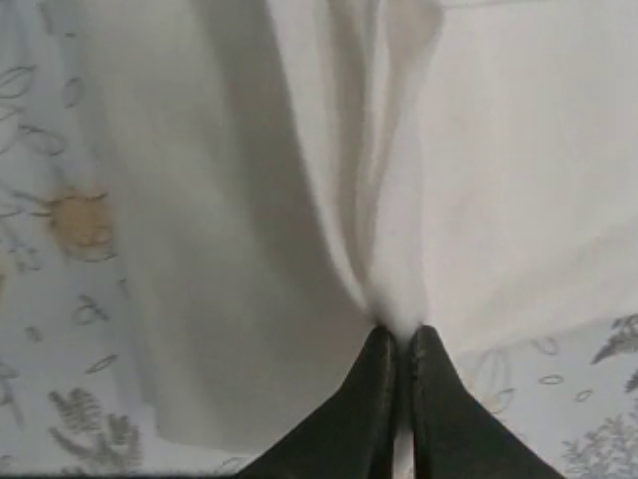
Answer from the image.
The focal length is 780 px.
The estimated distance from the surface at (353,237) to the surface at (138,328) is 79 millimetres.
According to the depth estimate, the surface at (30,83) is 205 millimetres from the camera.
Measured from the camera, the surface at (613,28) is 238 millimetres away.
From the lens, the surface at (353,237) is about 172 millimetres away.
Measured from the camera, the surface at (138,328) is 221 millimetres away.
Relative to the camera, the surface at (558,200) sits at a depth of 241 millimetres.
